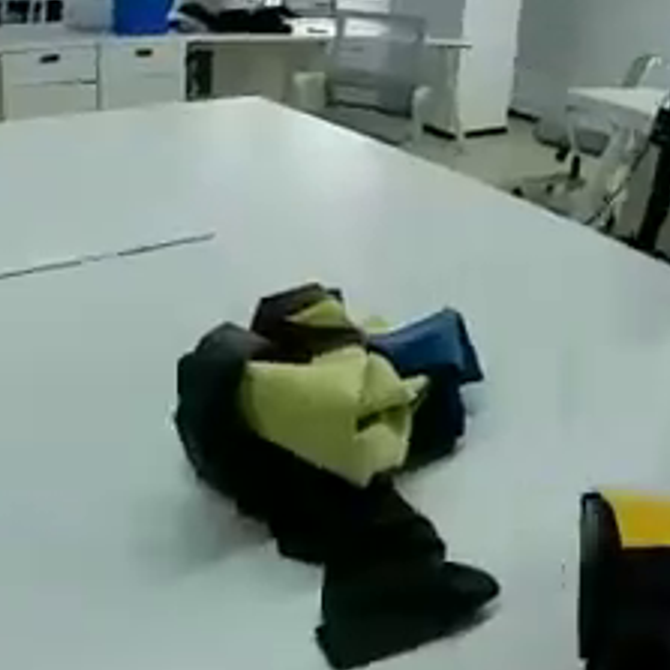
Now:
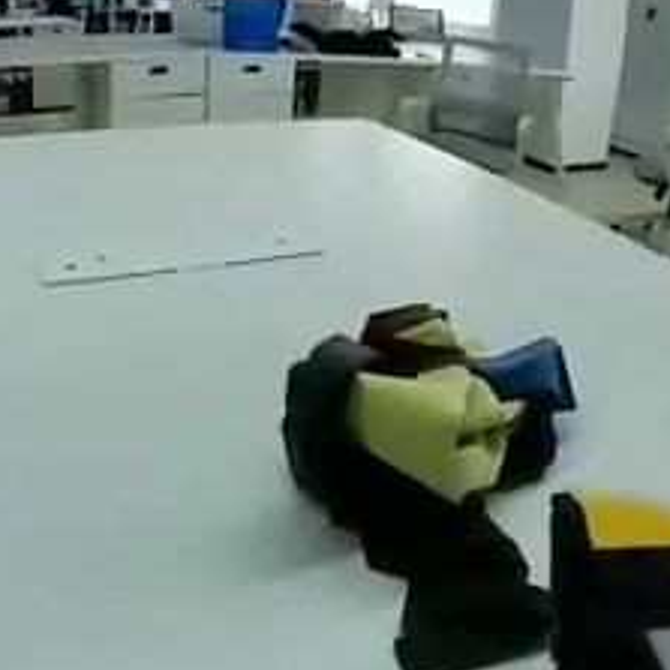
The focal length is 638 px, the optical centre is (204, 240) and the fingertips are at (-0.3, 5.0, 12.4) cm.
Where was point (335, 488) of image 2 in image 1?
[236, 477]
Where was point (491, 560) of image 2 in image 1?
[405, 540]
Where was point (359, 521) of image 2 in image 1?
[265, 509]
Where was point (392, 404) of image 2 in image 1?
[285, 390]
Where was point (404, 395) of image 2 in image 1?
[297, 380]
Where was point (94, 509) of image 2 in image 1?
[7, 510]
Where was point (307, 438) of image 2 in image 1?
[202, 429]
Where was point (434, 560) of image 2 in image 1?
[347, 544]
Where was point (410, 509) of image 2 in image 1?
[316, 494]
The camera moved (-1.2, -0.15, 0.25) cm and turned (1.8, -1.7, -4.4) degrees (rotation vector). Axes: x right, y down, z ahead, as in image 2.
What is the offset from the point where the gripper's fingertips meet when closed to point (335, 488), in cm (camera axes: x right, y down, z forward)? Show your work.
In image 1: (236, 477)
Lens distortion: too large to triangulate
Estimated depth ≈ 33.0 cm
Right of the camera ≈ 7.2 cm
Down from the camera ≈ 13.8 cm
From the fingertips = (right, down, depth) - fingertips = (7.2, 13.8, 33.0) - (-0.3, 5.0, 12.4) = (7.5, 8.8, 20.6) cm
Is that point where the fingertips would close? no
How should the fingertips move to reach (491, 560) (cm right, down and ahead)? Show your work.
In image 1: (405, 540)
Lens distortion: too large to triangulate
Estimated depth ≈ 28.5 cm
Right of the camera ≈ 15.3 cm
Down from the camera ≈ 17.1 cm
From the fingertips = (right, down, depth) - fingertips = (15.3, 17.1, 28.5) - (-0.3, 5.0, 12.4) = (15.6, 12.1, 16.1) cm
Is that point where the fingertips would close? no
